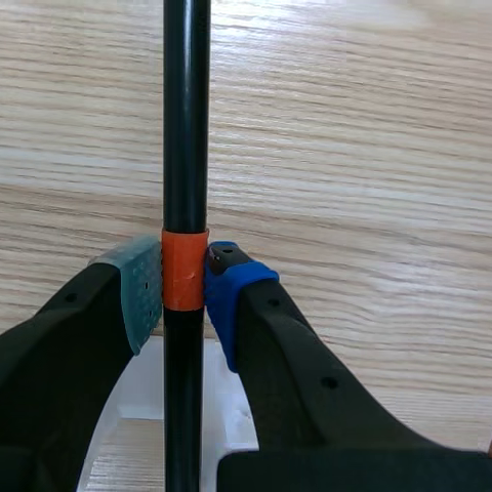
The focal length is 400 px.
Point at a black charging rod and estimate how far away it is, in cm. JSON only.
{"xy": [186, 123], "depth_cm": 9.7}
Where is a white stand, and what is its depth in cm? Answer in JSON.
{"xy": [144, 387], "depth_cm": 18.0}
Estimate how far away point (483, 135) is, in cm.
17.0
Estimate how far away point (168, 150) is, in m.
0.10
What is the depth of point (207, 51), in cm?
9.6
